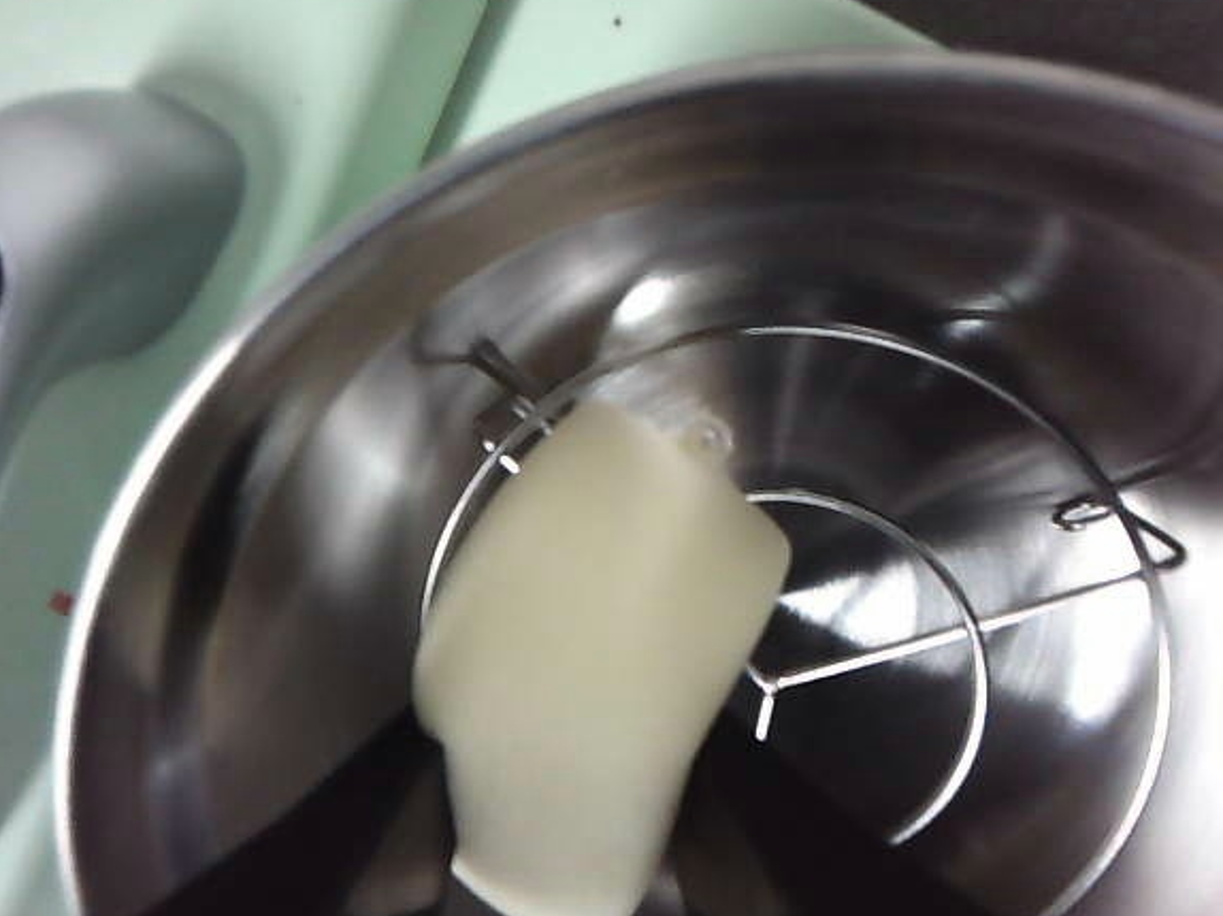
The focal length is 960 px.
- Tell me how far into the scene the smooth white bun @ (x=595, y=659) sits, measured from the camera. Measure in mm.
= 96
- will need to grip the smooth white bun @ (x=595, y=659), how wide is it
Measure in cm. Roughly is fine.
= 3
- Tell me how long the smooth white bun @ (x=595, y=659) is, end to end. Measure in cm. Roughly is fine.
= 5
